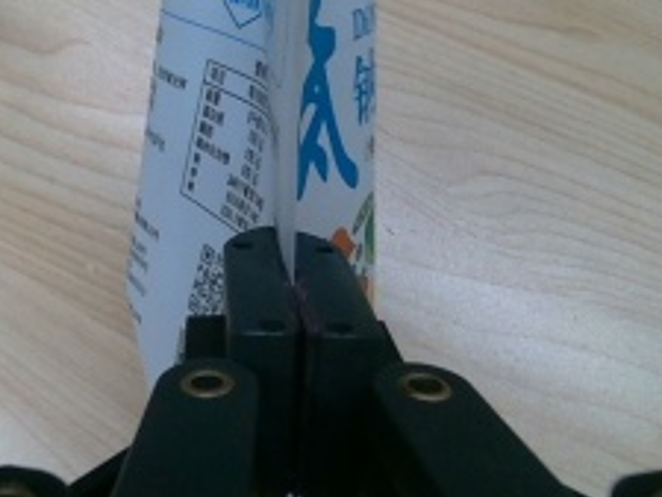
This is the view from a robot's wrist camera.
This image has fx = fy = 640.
What's the depth to the spot at [431, 198]?
approximately 22.7 cm
How long would a straight line from the packet located at [251, 86] to the spot at [419, 474] be?
approximately 7.2 cm
I'd like the distance from the camera to the packet located at [251, 86].
approximately 11.0 cm
Which has more distance from the camera: the spot at [219, 366] or the spot at [239, 245]?
the spot at [239, 245]
Depth reading at the spot at [557, 195]?
approximately 23.3 cm
Which one's further back, the spot at [504, 195] or the spot at [419, 474]?
the spot at [504, 195]
how far away is the spot at [216, 389] from the camera in this shot
approximately 7.1 cm
